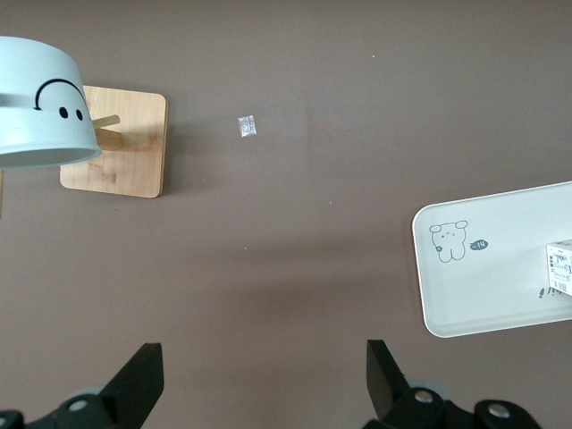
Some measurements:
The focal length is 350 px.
**How far does the arm still need to advance before the fingertips are even with the cup (millimetres)? Digits only.**
109

**How far does the TCP still need to travel forward to reach the level of the small pale scrap (millimetres)? Digits only.**
383

**Figure out whether the cup lies left or right of the hand.**
left

